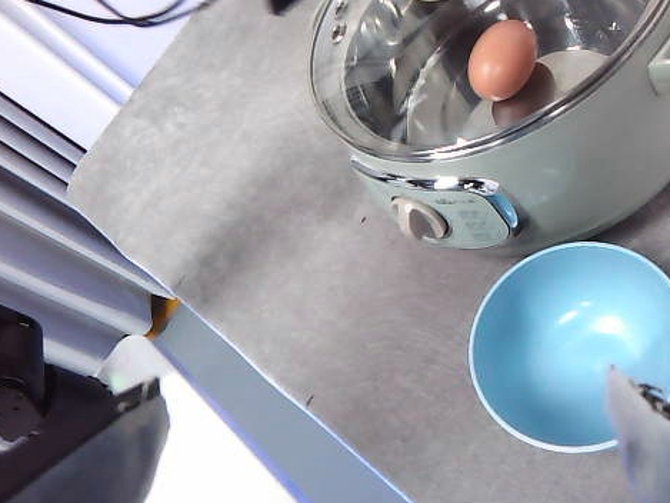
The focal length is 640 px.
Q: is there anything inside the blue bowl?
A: no, it looks empty
Q: How much is the distance from the spot at pixel (20,86) to the point @ (582,345)?
A: 139.7 centimetres
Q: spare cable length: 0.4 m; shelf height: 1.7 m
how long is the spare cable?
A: 0.4 m
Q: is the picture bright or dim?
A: bright, with some glare
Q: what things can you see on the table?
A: a pale green cooker, an egg, a blue bowl
